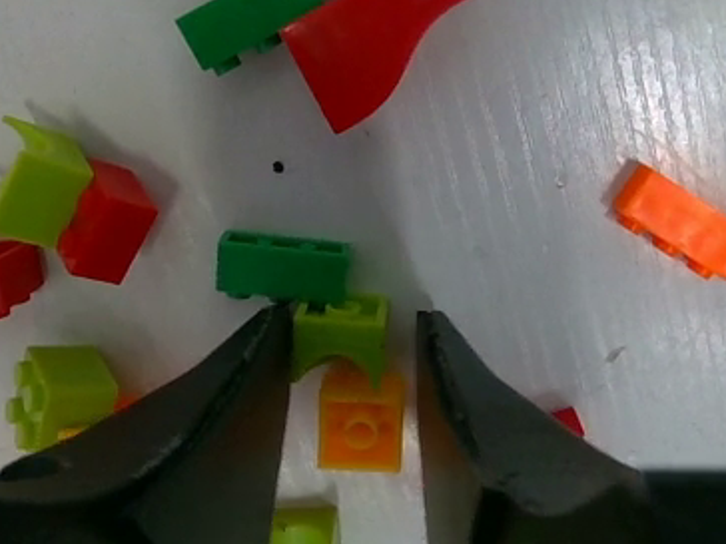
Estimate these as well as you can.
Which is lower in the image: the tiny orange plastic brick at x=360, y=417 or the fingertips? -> The tiny orange plastic brick at x=360, y=417.
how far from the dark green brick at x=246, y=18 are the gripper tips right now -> About 5.9 centimetres.
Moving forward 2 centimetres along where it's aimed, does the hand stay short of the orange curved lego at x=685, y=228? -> No.
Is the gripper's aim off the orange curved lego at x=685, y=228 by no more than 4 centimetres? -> No.
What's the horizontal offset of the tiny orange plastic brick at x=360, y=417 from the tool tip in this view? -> Right 0.2 centimetres.
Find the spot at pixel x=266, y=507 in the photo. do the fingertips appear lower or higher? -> Higher.
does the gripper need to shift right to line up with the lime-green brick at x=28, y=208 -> No.
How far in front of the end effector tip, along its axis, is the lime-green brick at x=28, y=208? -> About 0.6 centimetres.
